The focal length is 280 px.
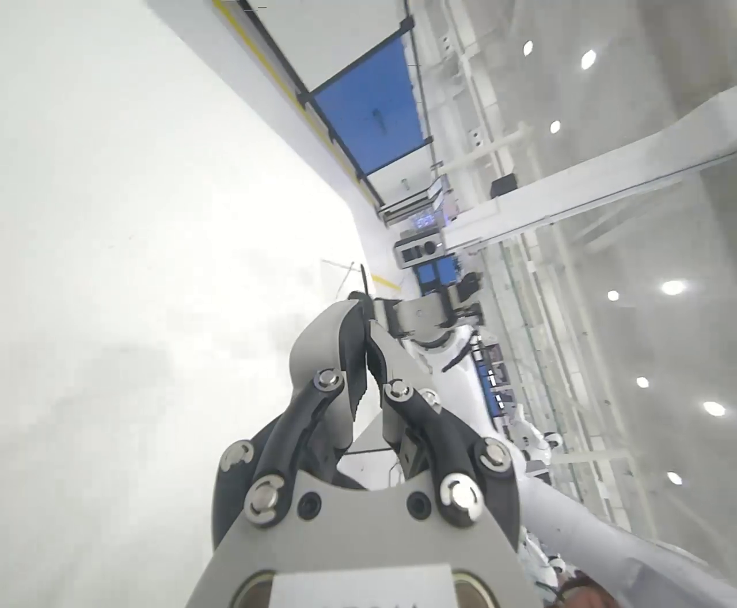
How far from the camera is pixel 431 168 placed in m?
3.167

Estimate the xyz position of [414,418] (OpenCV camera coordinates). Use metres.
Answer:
(0.015, 0.030, 0.080)

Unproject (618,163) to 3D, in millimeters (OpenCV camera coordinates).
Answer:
(2959, -1867, 2966)

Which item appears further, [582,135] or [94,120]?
[582,135]

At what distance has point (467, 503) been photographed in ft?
0.192

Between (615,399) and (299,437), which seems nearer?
(299,437)

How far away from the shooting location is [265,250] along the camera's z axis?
0.363 m

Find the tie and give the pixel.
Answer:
(364,286)

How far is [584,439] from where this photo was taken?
4694 millimetres

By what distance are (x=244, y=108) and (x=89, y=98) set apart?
0.841 ft

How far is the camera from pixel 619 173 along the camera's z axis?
2.982m

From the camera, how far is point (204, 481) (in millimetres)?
207

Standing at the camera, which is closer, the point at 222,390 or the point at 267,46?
the point at 222,390

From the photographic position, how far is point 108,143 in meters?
0.208

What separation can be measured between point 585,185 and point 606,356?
3.170m

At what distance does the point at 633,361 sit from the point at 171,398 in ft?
19.652

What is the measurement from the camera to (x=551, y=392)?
195.57 inches

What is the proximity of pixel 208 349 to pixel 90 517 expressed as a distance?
0.436 feet
